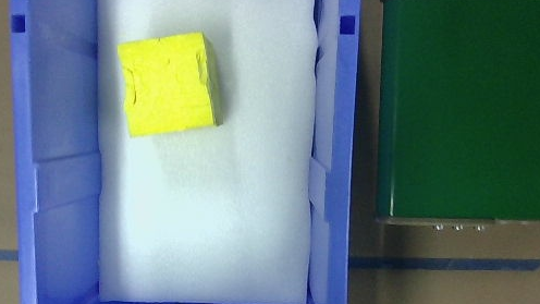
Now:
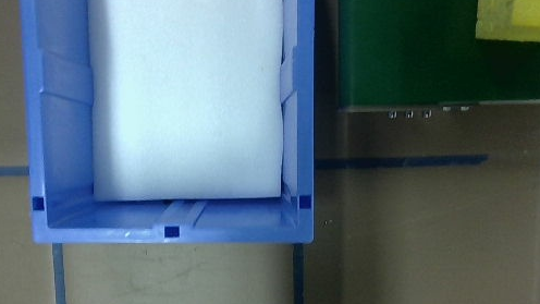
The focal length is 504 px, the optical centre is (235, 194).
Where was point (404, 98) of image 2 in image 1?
[456, 212]
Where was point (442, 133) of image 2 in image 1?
[494, 234]
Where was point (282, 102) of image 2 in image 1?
[311, 203]
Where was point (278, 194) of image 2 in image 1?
[303, 302]
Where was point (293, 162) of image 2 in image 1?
[323, 293]
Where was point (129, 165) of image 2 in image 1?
[138, 263]
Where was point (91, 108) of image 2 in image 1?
[98, 198]
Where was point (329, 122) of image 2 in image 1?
[364, 217]
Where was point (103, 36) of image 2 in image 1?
[113, 120]
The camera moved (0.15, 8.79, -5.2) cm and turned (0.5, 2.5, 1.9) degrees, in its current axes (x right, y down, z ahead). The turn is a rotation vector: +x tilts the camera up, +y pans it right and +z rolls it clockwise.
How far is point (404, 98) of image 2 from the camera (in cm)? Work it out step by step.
Same point in image 1: (456, 212)
Lens distortion: small
Without the rotation = (456, 212) rotated by (-0.5, -2.5, -1.9) degrees = (431, 209)
Disparity in y = 209 - 98 = 111 px
Pixels from centre = 209 - 194 = 15 px
Depth = (focal length · move down - pixels from centre · move ahead) / disparity = (504 · 8.79 - 15 · (-5.2)) / 111 = (4430.16 - (-78)) / 111 = 4508.16 / 111 = 40.6 cm
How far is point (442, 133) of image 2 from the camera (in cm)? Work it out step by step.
Same point in image 1: (494, 234)
Lens distortion: small
Without the rotation = (494, 234) rotated by (-0.5, -2.5, -1.9) degrees = (468, 229)
Disparity in y = 229 - 133 = 96 px
Pixels from centre = 229 - 194 = 35 px
Depth = (focal length · move down - pixels from centre · move ahead) / disparity = (504 · 8.79 - 35 · (-5.2)) / 96 = (4430.16 - (-182)) / 96 = 4612.16 / 96 = 48.0 cm
